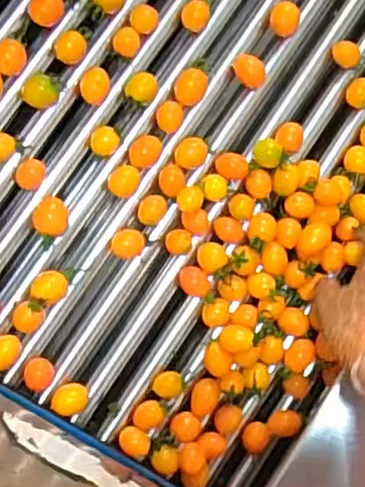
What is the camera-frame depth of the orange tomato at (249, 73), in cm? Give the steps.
Edge pixels: (249, 54), (249, 89)
True size across the view ≈ 3.0 cm
Apparent size = 89 - 54 = 35 px
Focal length ≈ 650 px
Depth = focal length · true size / apparent size = 650 · 3.0 / 35 = 55.7 cm
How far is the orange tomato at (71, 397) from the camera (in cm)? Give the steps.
Edge pixels: (50, 400), (88, 400)
True size across the view ≈ 3.1 cm
Apparent size = 88 - 50 = 38 px
Depth = focal length · true size / apparent size = 650 · 3.1 / 38 = 53.0 cm
